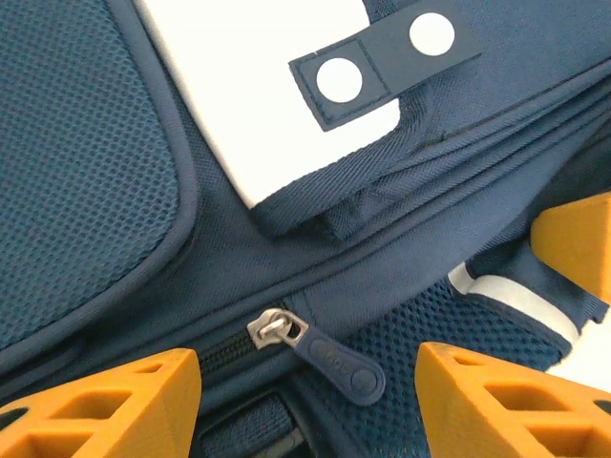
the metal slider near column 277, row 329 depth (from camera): 10.4 cm.
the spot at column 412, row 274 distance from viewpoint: 11.7 cm.
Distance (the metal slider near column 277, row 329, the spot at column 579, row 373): 17.2 cm.
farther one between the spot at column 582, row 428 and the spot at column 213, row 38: The spot at column 213, row 38.
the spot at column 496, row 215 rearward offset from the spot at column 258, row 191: 2.0 cm.
